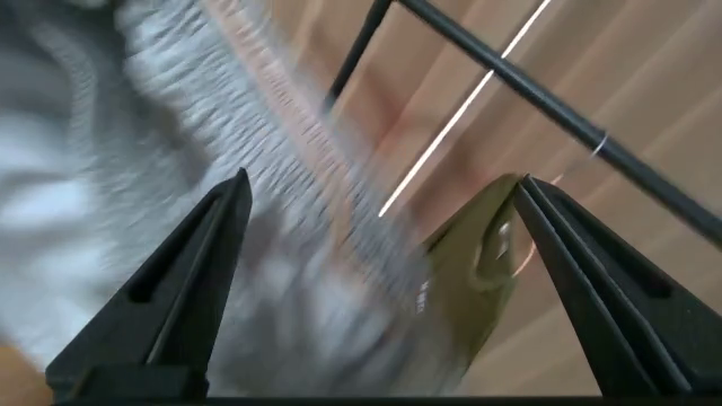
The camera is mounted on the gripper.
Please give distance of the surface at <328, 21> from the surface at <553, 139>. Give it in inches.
19.7
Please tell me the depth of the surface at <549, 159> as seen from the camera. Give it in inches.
23.6
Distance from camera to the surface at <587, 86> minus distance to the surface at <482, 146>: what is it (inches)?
-4.8
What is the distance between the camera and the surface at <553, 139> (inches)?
23.2
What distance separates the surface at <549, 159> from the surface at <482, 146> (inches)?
4.5
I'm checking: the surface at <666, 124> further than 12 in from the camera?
Yes.
